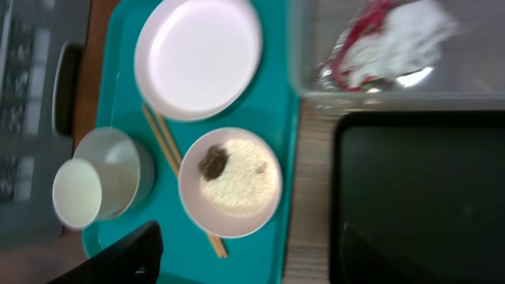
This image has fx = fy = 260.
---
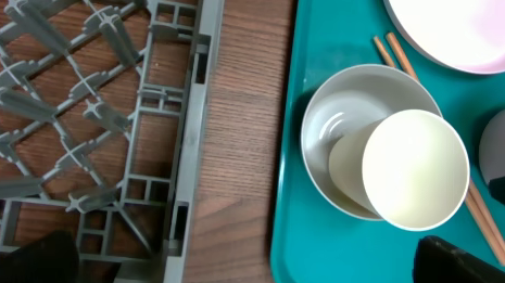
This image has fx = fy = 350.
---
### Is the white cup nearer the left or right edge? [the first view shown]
left

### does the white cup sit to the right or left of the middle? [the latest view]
right

